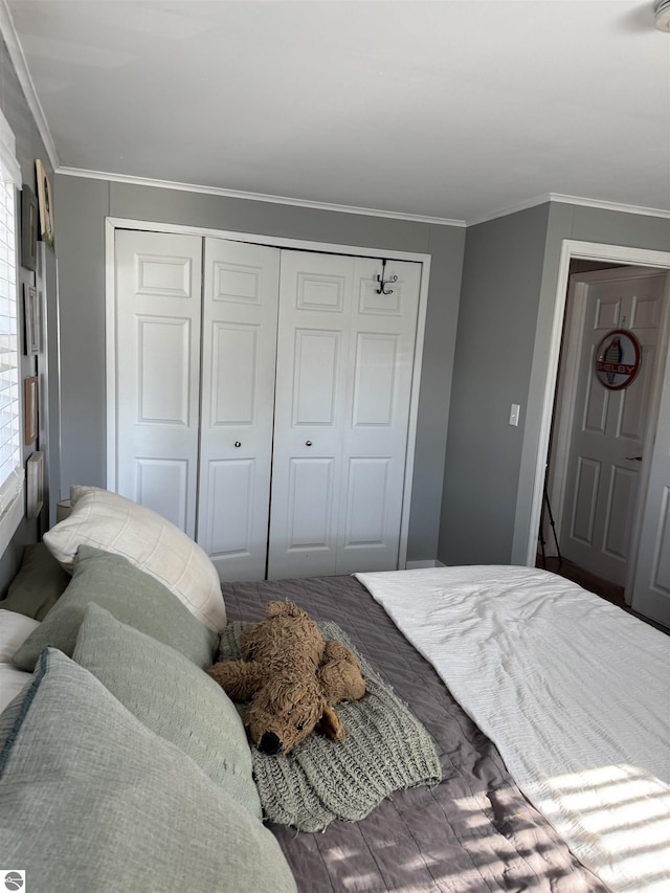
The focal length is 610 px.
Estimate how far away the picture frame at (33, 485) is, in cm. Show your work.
Edges: (35, 451), (35, 519)
True span ≈ 23.9 cm
Apparent span = 519 - 451 = 68 px
Depth = focal length × true span / apparent span = 610 × 23.9 / 68 = 214.4 cm
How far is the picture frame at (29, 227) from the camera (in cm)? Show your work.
Edges: (28, 186), (28, 271)
True span ≈ 28.4 cm
Apparent span = 271 - 186 = 85 px
Depth = focal length × true span / apparent span = 610 × 28.4 / 85 = 203.8 cm
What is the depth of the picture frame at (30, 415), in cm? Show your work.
Edges: (31, 376), (31, 445)
True span ≈ 24.1 cm
Apparent span = 445 - 376 = 69 px
Depth = focal length × true span / apparent span = 610 × 24.1 / 69 = 213.1 cm
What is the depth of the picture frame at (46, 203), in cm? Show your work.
Edges: (41, 161), (47, 245)
True span ≈ 34.3 cm
Apparent span = √((47 - 41)² + (245 - 161)²) = 84 px
Depth = focal length × true span / apparent span = 610 × 34.3 / 84 = 249.1 cm
